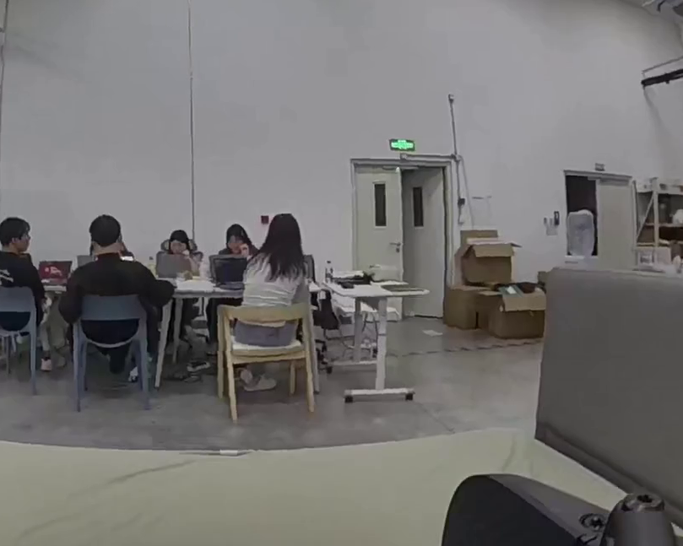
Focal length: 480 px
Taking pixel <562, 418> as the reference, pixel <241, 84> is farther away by 4.42m.
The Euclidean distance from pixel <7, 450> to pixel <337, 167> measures 5.55m.
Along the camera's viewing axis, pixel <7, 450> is 1.07m out.
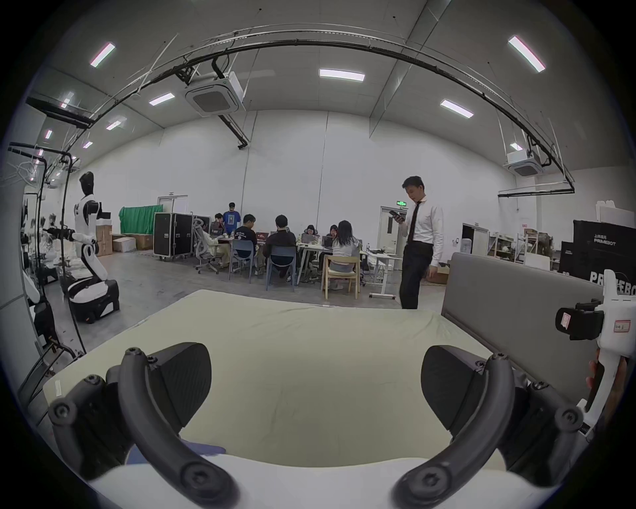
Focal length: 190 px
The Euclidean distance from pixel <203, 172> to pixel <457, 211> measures 9.79m.
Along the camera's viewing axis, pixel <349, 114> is 5.49m out.
